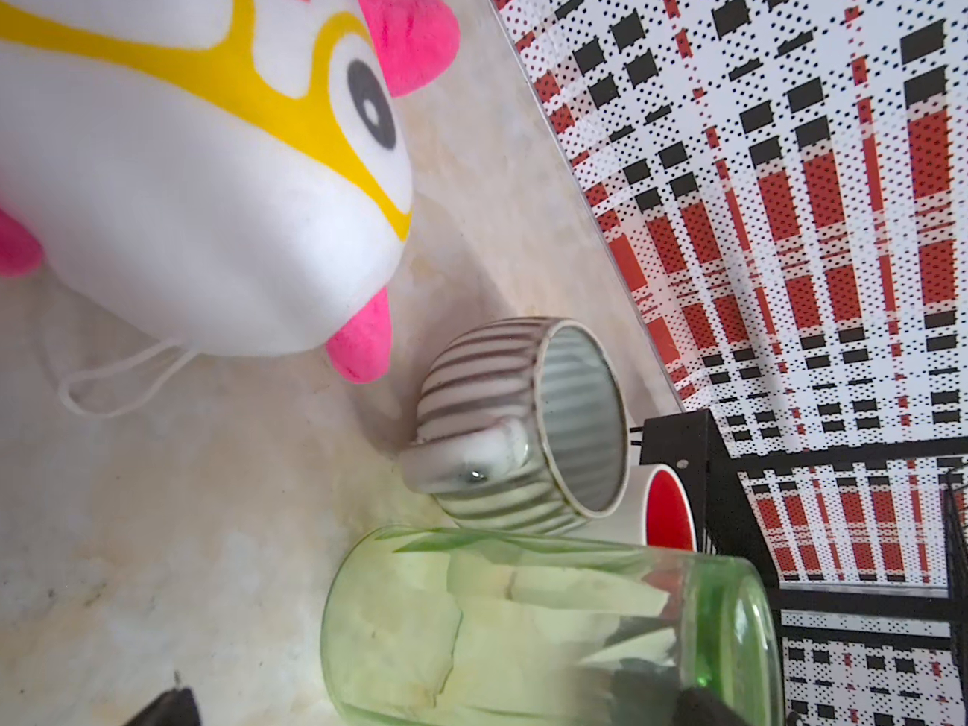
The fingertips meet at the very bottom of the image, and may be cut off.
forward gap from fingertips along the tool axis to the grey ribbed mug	10 cm
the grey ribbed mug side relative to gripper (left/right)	Right
